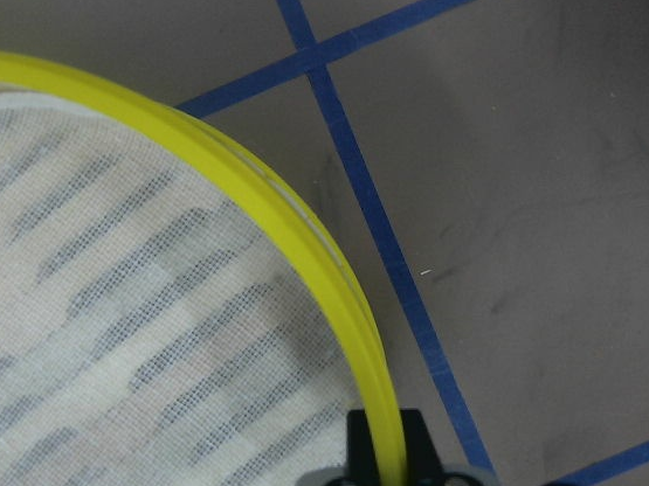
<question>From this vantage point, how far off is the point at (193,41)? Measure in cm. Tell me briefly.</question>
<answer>About 25.3 centimetres from the camera.</answer>
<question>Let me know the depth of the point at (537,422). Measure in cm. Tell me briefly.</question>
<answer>Its depth is about 25.7 centimetres.</answer>
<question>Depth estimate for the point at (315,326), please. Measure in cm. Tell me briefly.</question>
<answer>I'd estimate 15.8 centimetres.</answer>
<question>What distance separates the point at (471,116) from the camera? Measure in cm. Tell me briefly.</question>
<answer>It's about 25.0 centimetres away.</answer>
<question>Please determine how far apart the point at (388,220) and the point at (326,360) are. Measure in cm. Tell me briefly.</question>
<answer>Just about 11.0 centimetres.</answer>
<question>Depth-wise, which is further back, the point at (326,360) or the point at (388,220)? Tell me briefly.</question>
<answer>The point at (388,220) is the farther one.</answer>
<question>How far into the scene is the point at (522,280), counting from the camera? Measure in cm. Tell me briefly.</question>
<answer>I'd estimate 25.4 centimetres.</answer>
